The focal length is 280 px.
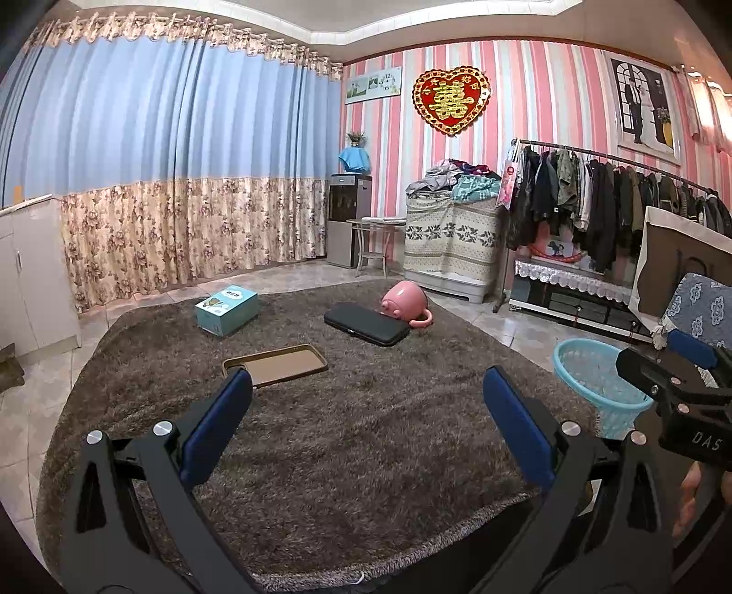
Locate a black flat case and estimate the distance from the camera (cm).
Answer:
(366, 325), 50.6 cm

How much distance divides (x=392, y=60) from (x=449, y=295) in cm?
271.5

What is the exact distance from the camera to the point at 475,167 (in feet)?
7.12

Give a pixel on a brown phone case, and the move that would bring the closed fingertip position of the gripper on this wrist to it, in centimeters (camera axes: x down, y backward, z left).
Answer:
(276, 364), offset (7.4, -26.3, 13.2)

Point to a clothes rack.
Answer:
(609, 201)

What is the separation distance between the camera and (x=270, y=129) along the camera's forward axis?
238.3 centimetres

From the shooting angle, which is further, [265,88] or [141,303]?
[265,88]

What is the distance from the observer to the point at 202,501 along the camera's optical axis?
0.544 ft

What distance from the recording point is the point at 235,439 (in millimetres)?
248

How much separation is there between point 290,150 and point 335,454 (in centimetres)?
298.6

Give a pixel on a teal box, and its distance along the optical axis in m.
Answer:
(227,310), 0.452 m

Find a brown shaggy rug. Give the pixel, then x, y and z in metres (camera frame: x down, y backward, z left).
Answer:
(348, 434), at (0.152, -0.272, 0.018)

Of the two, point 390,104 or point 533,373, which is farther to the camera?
point 390,104

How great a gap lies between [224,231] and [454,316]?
2.40m

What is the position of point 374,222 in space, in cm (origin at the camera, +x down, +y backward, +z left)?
(-66.7, -270.8, -8.2)

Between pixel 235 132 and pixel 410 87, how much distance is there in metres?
1.85

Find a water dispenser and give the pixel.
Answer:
[344,216]

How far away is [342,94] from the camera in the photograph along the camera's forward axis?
115.08 inches

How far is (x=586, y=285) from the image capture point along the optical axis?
5.341 ft

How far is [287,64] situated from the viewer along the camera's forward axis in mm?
2216

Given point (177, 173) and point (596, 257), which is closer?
point (596, 257)

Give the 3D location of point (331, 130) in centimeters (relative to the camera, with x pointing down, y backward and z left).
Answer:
(-190.4, -295.5, 40.4)

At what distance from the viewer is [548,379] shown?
353 mm
